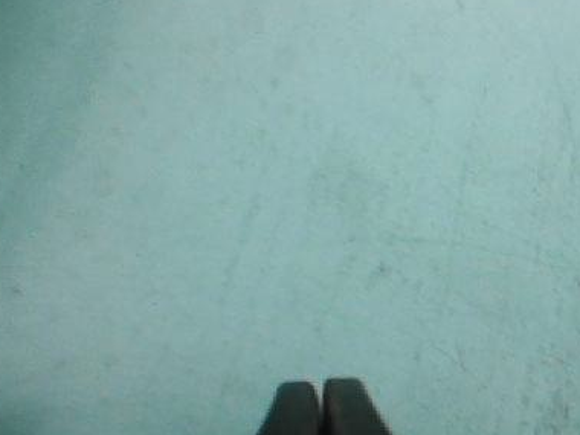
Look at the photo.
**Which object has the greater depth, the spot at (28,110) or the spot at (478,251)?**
Of the spot at (28,110) and the spot at (478,251), the camera is farther from the spot at (478,251).

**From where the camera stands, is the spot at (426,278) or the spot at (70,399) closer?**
Comparing the spot at (426,278) with the spot at (70,399), the nearer to the camera is the spot at (70,399).

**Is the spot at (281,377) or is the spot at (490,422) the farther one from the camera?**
When the spot at (281,377) and the spot at (490,422) are compared by camera distance, the farther is the spot at (490,422).

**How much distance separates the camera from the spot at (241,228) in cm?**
The camera is separated from the spot at (241,228) by 25.1 centimetres.

